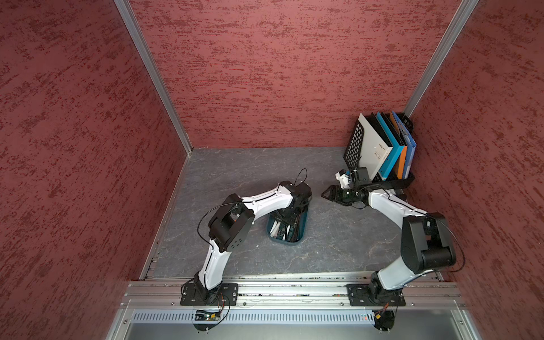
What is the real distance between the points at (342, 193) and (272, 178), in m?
0.400
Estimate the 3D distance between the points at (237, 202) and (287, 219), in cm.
33.5
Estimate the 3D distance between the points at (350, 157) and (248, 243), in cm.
68.8
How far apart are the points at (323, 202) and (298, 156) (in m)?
0.326
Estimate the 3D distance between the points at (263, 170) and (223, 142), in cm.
31.3
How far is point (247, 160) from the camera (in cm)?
118.1
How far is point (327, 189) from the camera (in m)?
0.873
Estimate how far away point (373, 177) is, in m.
0.972
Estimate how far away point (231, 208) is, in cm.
53.0
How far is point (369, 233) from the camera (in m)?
0.914
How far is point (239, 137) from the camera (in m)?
1.205
